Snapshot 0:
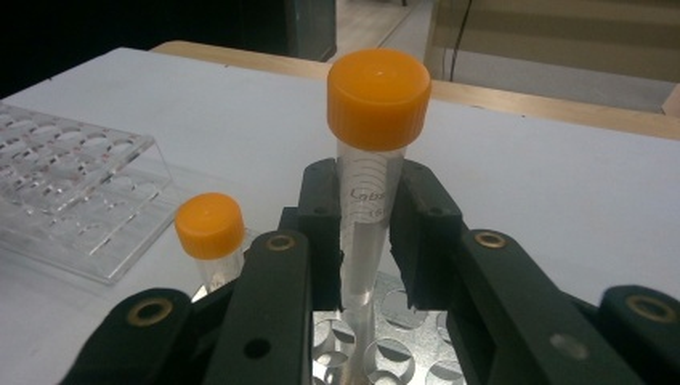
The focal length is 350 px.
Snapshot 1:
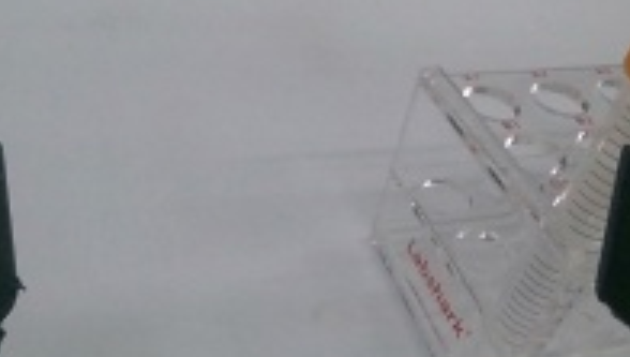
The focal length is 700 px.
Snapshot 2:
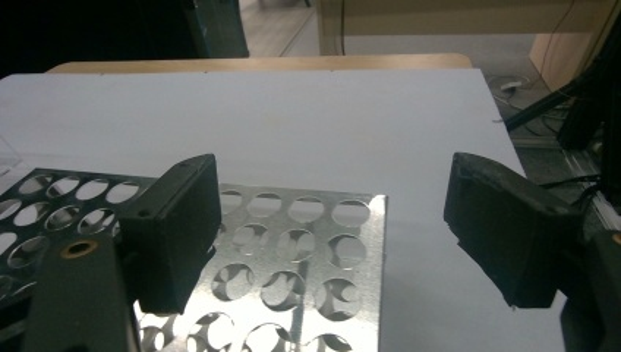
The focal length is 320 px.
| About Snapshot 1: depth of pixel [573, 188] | 17.2 centimetres |
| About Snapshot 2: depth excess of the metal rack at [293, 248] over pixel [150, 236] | 8.5 centimetres |
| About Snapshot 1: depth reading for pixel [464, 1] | 42.1 centimetres |
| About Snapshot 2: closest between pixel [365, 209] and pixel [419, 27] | pixel [365, 209] |
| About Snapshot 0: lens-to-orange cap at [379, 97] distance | 6.0 centimetres |
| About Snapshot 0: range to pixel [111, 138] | 24.4 centimetres |
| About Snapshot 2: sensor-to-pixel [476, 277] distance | 21.5 centimetres |
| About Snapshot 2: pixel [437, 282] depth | 21.4 centimetres |
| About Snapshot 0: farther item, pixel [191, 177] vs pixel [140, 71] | pixel [140, 71] |
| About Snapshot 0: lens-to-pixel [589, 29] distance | 123.5 centimetres |
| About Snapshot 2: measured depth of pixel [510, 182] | 7.9 centimetres |
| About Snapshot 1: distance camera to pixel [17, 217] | 24.0 centimetres |
